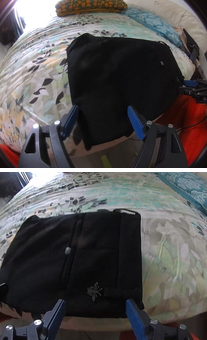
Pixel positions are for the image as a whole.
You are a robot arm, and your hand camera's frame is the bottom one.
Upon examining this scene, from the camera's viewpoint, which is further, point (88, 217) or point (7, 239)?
point (7, 239)

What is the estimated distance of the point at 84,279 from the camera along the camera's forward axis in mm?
134

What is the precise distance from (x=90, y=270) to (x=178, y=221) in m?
0.317

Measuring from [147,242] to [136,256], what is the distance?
10.2cm

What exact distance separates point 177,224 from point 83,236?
278mm

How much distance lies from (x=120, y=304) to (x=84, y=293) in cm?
4.7

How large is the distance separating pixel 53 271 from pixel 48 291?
0.104 ft

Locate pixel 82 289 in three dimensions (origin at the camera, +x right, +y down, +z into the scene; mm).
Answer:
(-26, 43, 128)

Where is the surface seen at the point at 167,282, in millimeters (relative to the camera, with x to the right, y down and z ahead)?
(122, 44, 169)

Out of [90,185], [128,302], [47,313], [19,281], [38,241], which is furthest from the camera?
[90,185]

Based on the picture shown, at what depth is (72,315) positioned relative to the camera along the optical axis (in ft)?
0.393

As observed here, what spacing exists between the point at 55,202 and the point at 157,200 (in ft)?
1.398

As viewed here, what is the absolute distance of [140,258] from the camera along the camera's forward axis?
0.144m

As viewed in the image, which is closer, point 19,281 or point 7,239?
point 19,281

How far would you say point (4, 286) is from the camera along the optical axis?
0.442 feet

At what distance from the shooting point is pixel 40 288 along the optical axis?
13.5 cm

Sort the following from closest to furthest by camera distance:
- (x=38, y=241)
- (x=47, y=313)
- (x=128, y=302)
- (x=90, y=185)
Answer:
1. (x=47, y=313)
2. (x=128, y=302)
3. (x=38, y=241)
4. (x=90, y=185)

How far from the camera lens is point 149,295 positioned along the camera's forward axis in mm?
162

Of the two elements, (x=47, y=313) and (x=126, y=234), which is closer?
(x=47, y=313)

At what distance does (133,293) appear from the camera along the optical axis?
119 mm

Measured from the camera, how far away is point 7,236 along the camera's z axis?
12.27 inches

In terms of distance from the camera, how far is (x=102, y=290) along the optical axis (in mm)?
125

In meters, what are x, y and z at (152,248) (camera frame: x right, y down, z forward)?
(0.106, -0.019, 0.214)
